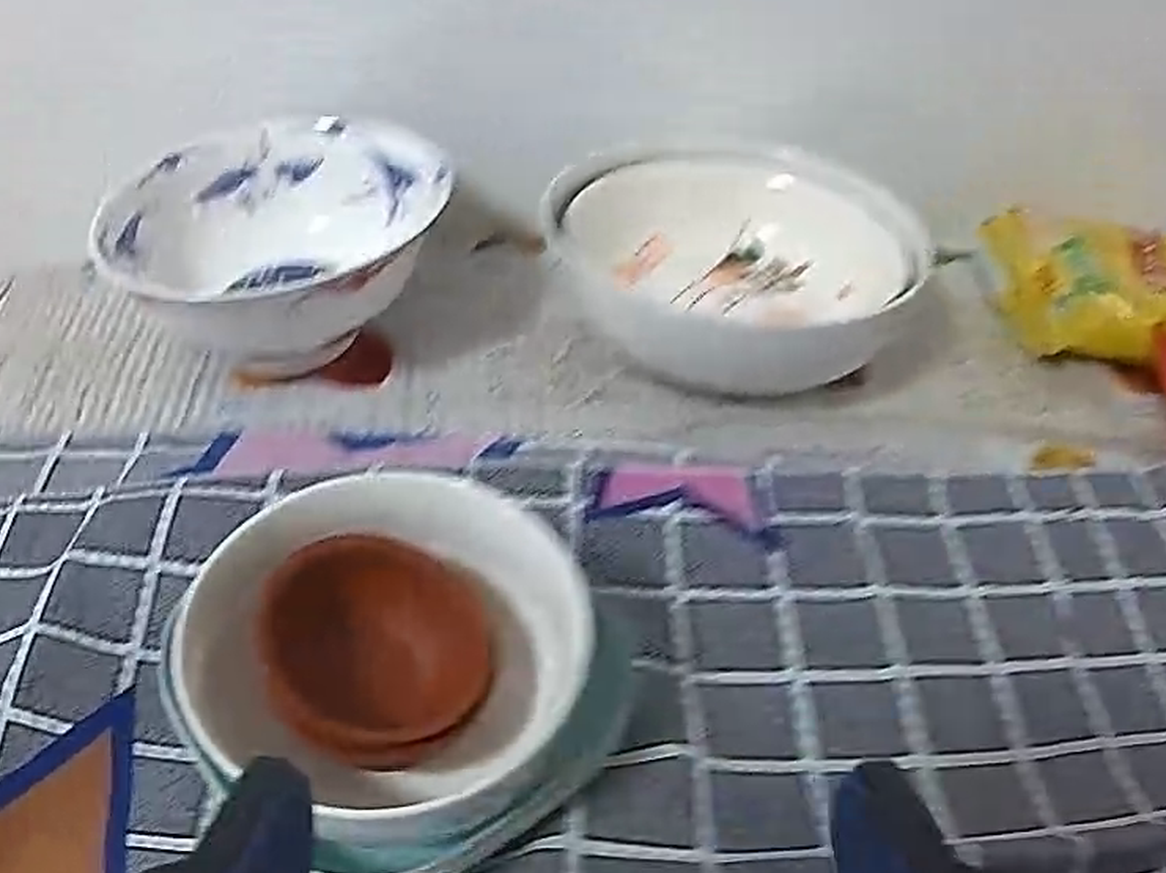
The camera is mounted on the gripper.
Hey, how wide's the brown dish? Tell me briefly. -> Measured across, the brown dish comes to 7.3 centimetres.
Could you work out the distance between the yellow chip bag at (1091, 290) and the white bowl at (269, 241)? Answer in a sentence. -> The real-world distance between the yellow chip bag at (1091, 290) and the white bowl at (269, 241) is approximately 46.4 centimetres.
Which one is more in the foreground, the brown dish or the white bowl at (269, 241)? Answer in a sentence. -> Weighing the brown dish against the white bowl at (269, 241) for camera distance, the nearer is the brown dish.
